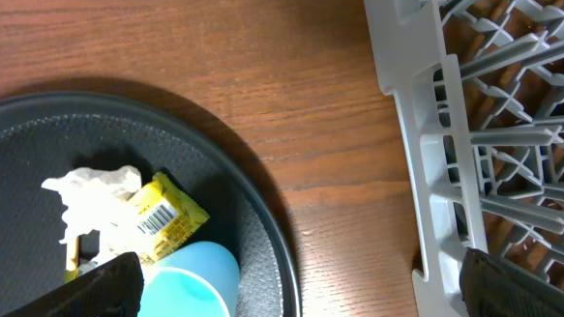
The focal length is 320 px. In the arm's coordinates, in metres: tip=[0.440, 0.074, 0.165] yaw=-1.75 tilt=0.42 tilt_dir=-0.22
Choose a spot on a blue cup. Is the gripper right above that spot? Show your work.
Blue cup: pixel (189, 301)
Where the gripper would land: (298, 200)
Offset right in the image: about -0.088 m
Offset up in the image: about -0.080 m
Image right, in the arm's axes = (cos(yaw), sin(yaw)) = (cos(-1.75), sin(-1.75)) = (-0.178, -0.984)
Image up, in the arm's axes = (-sin(yaw), cos(yaw)) = (0.984, -0.178)
Move = offset right * image right + offset up * image up = -0.088 * (-0.178, -0.984) + (-0.080) * (0.984, -0.178) = (-0.063, 0.101) m
Goal = tip + move = (0.440, 0.074) + (-0.063, 0.101) = (0.377, 0.175) m
Distance to move = sqrt((-0.063)^2 + 0.101^2) = 0.119 m
Lined up (within 0.02 m)? 0.119 >= 0.02, so no
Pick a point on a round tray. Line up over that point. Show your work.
Round tray: pixel (64, 130)
Where the gripper would land: (298, 200)
Offset right in the image: about -0.195 m
Offset up in the image: about 0.059 m
Image right, in the arm's axes = (cos(yaw), sin(yaw)) = (cos(-1.75), sin(-1.75)) = (-0.178, -0.984)
Image up, in the arm's axes = (-sin(yaw), cos(yaw)) = (0.984, -0.178)
Move = offset right * image right + offset up * image up = -0.195 * (-0.178, -0.984) + 0.059 * (0.984, -0.178) = (0.093, 0.181) m
Goal = tip + move = (0.440, 0.074) + (0.093, 0.181) = (0.533, 0.255) m
Distance to move = sqrt(0.093^2 + 0.181^2) = 0.203 m
Lined up before the move (within 0.02 m)? 0.203 >= 0.02, so no
